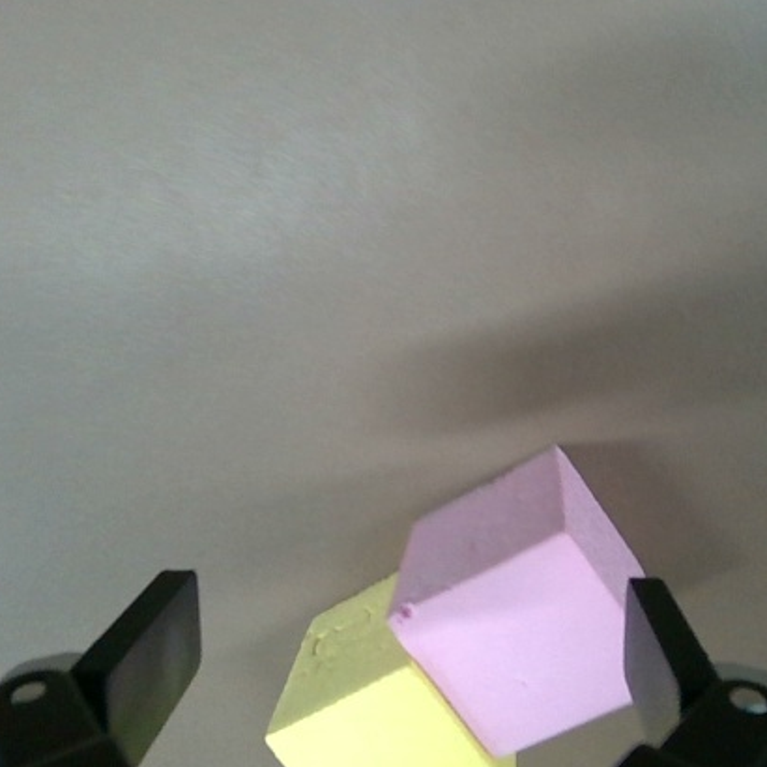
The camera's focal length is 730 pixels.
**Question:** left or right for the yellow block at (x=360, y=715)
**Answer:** Left.

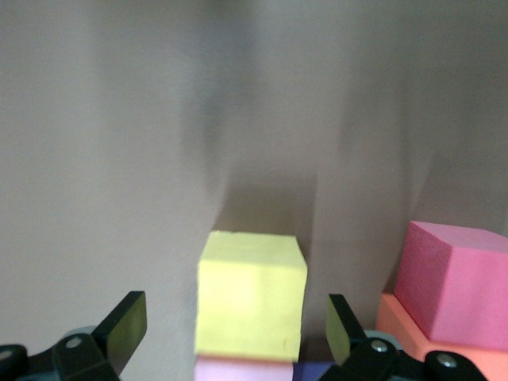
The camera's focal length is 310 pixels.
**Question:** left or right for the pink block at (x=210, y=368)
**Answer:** Left.

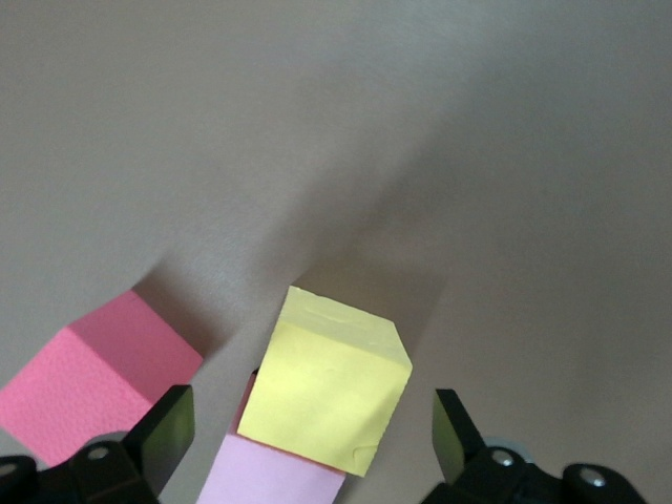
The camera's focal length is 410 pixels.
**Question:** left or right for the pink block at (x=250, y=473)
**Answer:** Left.

